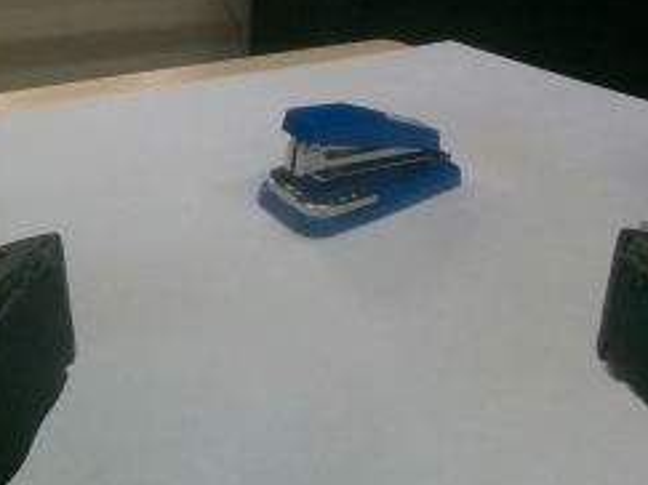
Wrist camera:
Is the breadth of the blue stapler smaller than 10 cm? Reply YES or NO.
YES

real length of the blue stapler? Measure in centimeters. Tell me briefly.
About 11.2 cm.

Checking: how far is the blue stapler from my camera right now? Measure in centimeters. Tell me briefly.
Looks like 33.5 cm.

